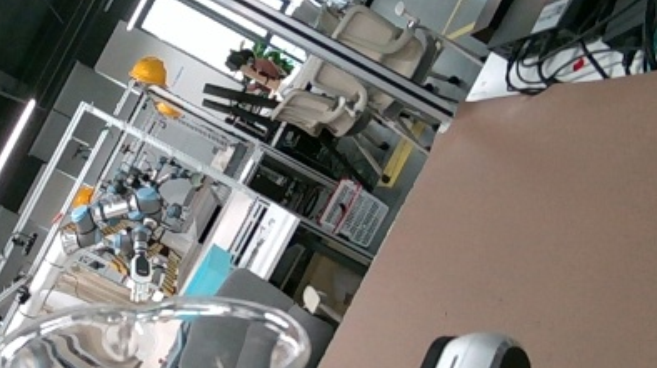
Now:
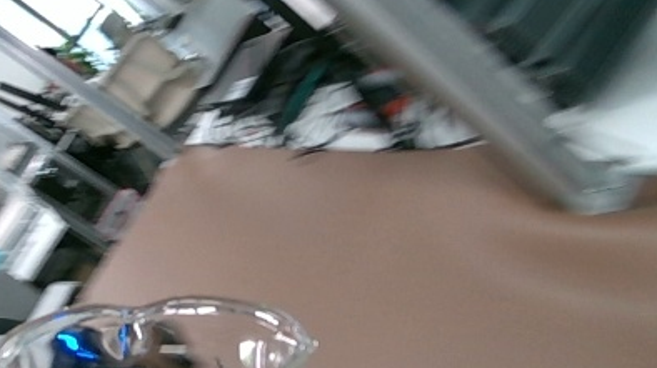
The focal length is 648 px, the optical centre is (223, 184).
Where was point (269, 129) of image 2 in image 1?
[613, 54]
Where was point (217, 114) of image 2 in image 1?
[512, 57]
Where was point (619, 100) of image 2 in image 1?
out of view
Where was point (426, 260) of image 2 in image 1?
out of view
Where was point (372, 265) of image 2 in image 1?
out of view
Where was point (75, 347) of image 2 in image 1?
moved
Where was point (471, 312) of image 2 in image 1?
out of view
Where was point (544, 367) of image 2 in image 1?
out of view
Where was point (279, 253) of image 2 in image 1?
out of view
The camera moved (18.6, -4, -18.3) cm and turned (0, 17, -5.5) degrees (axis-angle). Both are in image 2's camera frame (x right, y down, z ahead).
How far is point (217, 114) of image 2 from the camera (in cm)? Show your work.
In image 1: (512, 57)
Lens distortion: small
Without the rotation = (512, 57) rotated by (0, -17, 5.5) degrees = (313, 85)
Shift in x = 313 - 217 = 96 px
Pixels from centre = 313 - 223 = 90 px
Depth = (focal length × move right - pixels from centre × move ahead) / shift = (648 × 18.6 - 90 × (-18.3)) / 96 = (12052.8 - (-1647)) / 96 = 13699.8 / 96 = 142.7 cm
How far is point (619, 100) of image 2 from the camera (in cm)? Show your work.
In image 1: out of view, so can't triangulate
Depth ≈ 54.6 cm
